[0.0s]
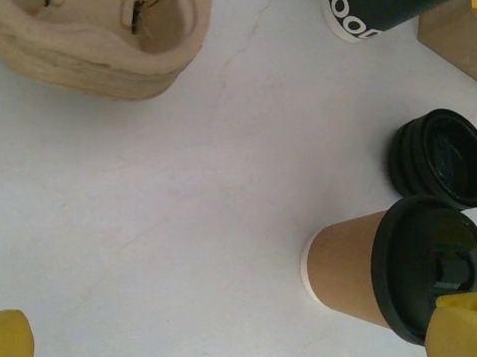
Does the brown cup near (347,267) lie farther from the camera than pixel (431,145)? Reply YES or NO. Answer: NO.
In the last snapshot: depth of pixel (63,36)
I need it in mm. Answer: Approx. 162 mm.
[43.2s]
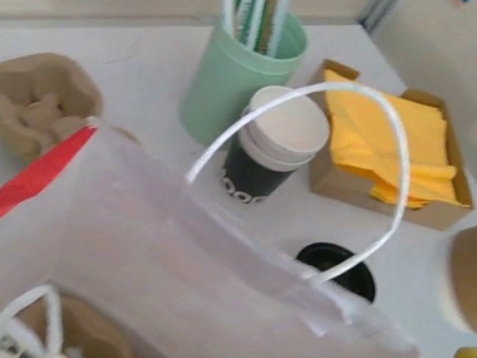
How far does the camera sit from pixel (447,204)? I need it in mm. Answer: Approx. 659 mm.
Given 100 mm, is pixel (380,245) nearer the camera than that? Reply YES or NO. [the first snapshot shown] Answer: NO.
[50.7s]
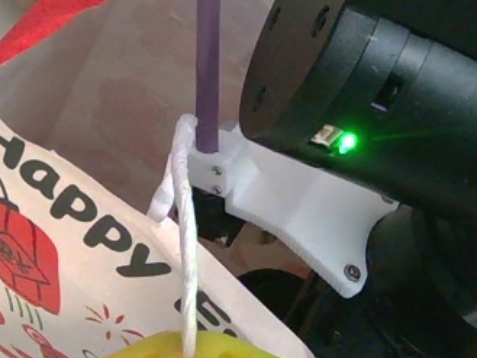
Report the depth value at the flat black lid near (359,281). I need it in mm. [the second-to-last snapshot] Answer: Approx. 545 mm.
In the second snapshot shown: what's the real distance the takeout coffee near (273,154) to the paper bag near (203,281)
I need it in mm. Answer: Approx. 221 mm.
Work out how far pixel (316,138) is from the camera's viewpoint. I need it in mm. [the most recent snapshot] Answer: Approx. 115 mm.
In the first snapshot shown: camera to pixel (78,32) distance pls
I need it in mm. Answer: Approx. 166 mm.
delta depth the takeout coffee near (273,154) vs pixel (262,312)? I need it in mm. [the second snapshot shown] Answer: Approx. 198 mm.
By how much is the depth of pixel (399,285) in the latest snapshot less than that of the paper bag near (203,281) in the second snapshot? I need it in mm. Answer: 125 mm.
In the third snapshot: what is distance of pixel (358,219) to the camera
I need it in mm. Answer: Approx. 201 mm.
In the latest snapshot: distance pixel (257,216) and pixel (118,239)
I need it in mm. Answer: Approx. 51 mm.
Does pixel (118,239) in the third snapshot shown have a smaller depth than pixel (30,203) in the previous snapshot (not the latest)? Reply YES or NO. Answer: YES.
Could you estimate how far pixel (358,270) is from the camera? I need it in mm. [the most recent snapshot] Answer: Approx. 191 mm.
